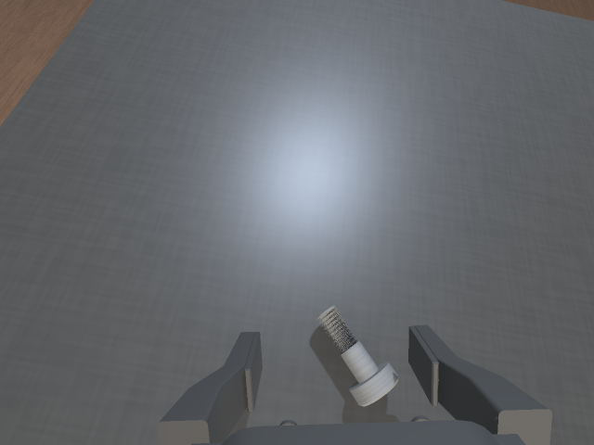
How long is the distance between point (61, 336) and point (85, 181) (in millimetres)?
89

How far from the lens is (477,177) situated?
9.50 inches

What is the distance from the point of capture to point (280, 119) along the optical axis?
0.796ft

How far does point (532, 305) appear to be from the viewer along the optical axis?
20.2 cm

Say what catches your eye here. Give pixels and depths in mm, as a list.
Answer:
- bolt (359, 362): 158 mm

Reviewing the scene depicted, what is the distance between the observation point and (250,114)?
24.1 cm

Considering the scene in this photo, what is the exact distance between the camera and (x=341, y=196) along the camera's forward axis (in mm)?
219

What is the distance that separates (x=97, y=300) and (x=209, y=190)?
3.31 inches

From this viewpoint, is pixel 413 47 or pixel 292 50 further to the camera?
pixel 413 47

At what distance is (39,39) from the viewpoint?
4.223 feet

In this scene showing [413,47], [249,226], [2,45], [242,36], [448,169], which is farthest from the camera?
[2,45]

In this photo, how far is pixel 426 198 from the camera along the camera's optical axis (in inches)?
8.94

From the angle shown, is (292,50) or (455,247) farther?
(292,50)

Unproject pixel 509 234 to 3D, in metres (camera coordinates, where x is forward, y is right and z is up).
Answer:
(0.223, 0.139, -0.008)

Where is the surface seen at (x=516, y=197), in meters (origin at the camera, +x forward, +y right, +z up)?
(0.238, 0.153, 0.018)

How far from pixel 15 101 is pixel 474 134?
1439mm

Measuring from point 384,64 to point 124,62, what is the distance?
203 millimetres

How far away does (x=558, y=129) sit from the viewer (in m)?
0.28
